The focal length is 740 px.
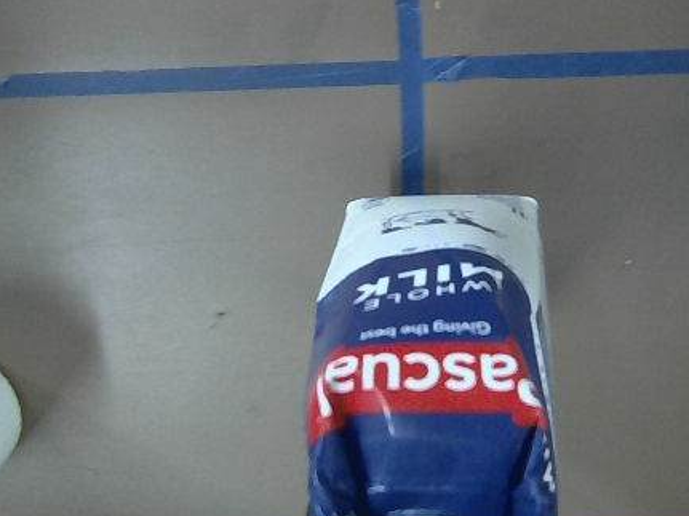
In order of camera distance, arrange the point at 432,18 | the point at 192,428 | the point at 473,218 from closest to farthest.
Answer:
the point at 473,218 → the point at 432,18 → the point at 192,428

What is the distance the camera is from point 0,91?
13.06 inches

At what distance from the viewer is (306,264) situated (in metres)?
0.346

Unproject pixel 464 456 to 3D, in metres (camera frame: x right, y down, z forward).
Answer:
(0.022, 0.037, 0.136)

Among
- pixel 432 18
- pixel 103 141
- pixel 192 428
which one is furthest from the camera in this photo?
pixel 192 428

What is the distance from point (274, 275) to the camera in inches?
13.73

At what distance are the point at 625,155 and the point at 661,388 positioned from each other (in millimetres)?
117

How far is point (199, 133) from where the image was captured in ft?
1.086

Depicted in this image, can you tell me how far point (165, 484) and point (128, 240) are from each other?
132 millimetres

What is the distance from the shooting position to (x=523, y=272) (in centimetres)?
19.7

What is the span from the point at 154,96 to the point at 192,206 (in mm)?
51

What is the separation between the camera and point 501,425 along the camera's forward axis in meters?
0.137

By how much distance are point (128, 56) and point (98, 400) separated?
16.9cm

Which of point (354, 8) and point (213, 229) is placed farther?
point (213, 229)

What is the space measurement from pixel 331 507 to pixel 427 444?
0.070 ft

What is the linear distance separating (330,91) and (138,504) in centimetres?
23.7

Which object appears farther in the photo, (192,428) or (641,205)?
(192,428)

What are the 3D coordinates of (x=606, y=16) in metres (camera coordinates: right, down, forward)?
(0.108, -0.099, 0.304)

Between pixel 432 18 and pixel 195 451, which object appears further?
pixel 195 451

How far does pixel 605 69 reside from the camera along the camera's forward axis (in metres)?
0.311

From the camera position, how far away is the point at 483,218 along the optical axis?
22.4cm

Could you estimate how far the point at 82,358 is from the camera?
0.369 metres

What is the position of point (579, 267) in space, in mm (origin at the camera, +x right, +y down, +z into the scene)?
(108, 4, 337)
